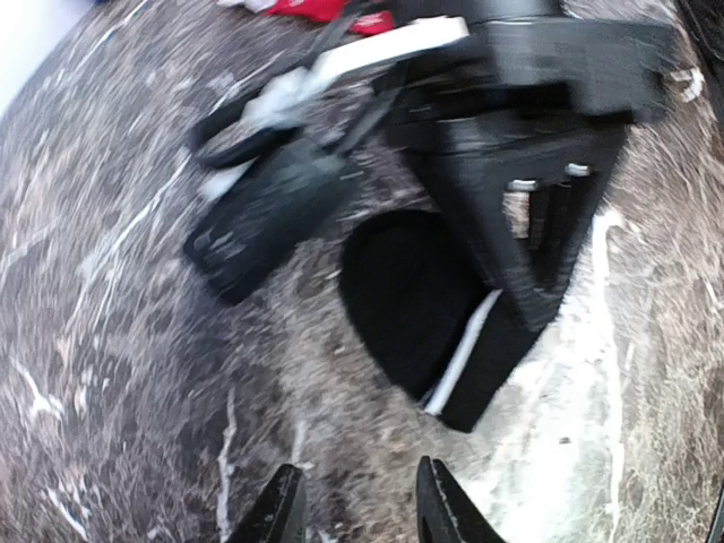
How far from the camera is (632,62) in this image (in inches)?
2.51

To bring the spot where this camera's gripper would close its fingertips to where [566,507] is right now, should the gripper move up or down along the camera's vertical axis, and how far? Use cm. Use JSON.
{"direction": "down", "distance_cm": 4.2}

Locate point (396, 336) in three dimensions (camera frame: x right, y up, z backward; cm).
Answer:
(1.8, -2.5, -15.4)

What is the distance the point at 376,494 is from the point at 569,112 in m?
0.150

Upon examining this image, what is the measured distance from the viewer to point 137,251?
7.78 inches

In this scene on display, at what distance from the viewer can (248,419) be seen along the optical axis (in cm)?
15.7

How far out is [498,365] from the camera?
135 mm

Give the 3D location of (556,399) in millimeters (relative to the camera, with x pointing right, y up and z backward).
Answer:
(84, -52, -140)

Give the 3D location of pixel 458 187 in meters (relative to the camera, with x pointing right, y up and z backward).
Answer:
(0.028, 0.022, -0.097)

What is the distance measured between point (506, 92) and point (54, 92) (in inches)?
17.21

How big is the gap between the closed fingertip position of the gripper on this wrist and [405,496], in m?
0.060

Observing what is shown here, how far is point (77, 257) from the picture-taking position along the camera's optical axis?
205 millimetres

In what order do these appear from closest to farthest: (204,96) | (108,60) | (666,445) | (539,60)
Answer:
(539,60), (666,445), (204,96), (108,60)

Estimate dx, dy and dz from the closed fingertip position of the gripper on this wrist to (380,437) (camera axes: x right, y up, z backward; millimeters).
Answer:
(9, -12, -54)

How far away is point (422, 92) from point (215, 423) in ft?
0.507

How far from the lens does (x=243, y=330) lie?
171mm

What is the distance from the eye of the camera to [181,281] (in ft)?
0.610

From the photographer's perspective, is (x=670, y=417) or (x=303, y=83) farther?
(x=670, y=417)

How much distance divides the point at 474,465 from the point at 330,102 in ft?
0.652

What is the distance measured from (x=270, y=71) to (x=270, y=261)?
19.0cm

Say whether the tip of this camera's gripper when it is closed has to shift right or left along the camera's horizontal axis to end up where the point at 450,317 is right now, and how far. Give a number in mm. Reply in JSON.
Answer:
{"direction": "right", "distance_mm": 36}

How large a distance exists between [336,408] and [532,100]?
5.20 inches

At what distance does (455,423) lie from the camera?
13.0 centimetres

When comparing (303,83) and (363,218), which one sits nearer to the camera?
(303,83)

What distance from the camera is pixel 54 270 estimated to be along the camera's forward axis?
8.10 inches

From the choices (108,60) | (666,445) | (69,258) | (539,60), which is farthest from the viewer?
(108,60)
